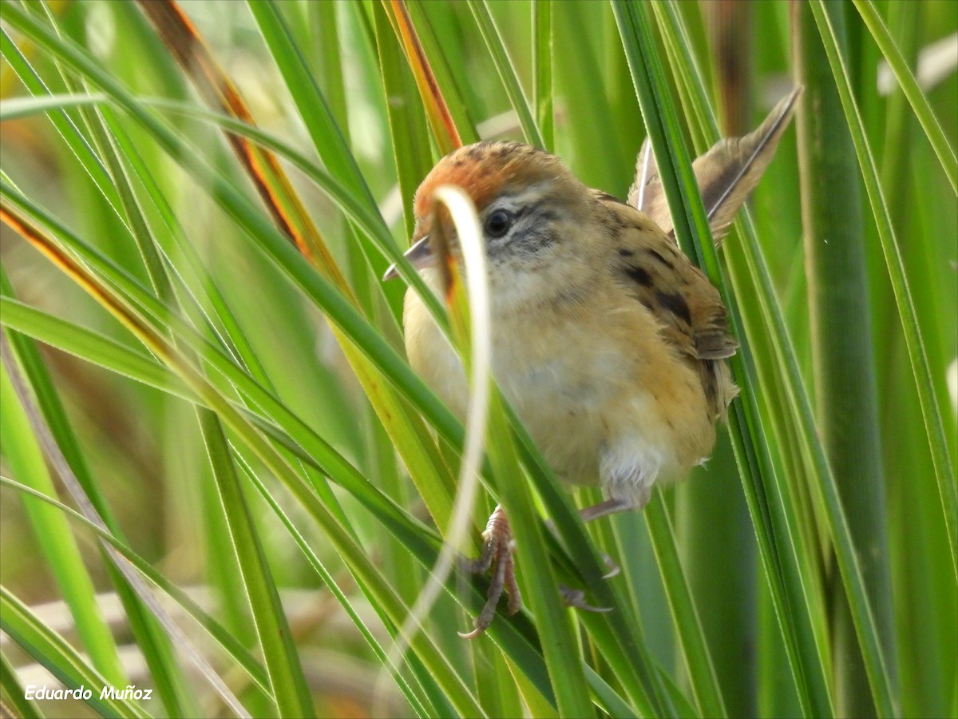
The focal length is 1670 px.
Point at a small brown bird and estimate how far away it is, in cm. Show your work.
Pixel: (590, 318)
Edge pixels: (513, 609), (643, 149)
Apparent size = sqrt((643 - 513)^2 + (609 - 149)^2) = 478 px
Real size ≈ 6.4 cm
Depth = focal length * real size / apparent size = 1670 * 6.4 / 478 = 22.4 cm
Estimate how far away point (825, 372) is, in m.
0.215
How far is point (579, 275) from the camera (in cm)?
22.6
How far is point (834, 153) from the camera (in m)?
0.209
